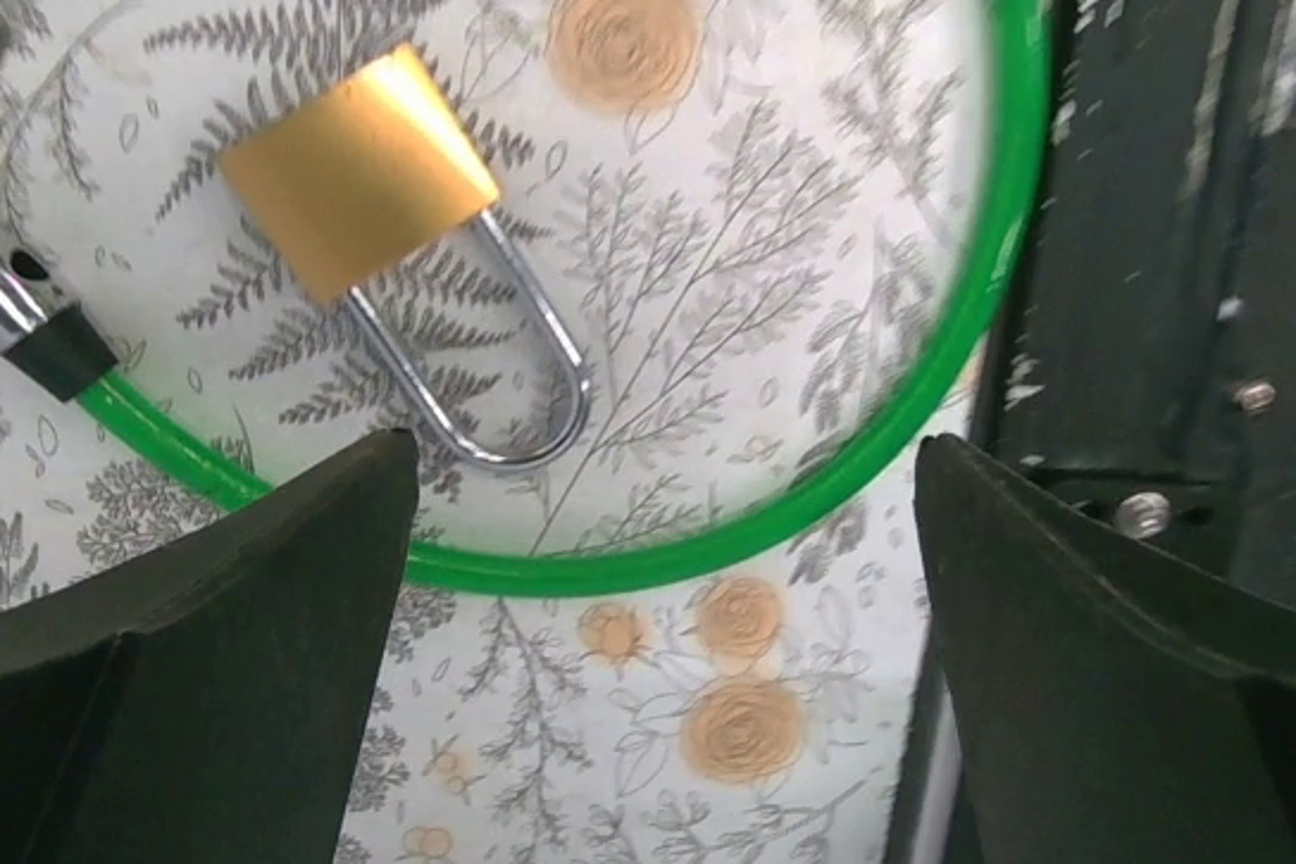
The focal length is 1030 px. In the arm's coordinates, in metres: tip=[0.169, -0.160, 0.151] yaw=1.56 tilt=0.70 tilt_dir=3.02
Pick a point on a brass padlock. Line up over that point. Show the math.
Brass padlock: at (363, 177)
Spot straight below the gripper: (625, 297)
Gap right in the image ≈ -0.065 m
Gap up in the image ≈ 0.034 m
Image right, in the arm's axes = (cos(yaw), sin(yaw)) = (cos(1.56), sin(1.56)) = (0.011, 1.000)
Image up, in the arm's axes = (-sin(yaw), cos(yaw)) = (-1.000, 0.011)
Move = gap right × image right + gap up × image up = -0.065 × (0.011, 1.000) + 0.034 × (-1.000, 0.011) = (-0.035, -0.065) m
Target = tip + move = (0.169, -0.160) + (-0.035, -0.065) = (0.134, -0.225) m
Distance to move = √((-0.035)² + (-0.065)²) = 0.074 m
Lined up before the move (within 0.02 m)? 0.074 ≥ 0.02, so no
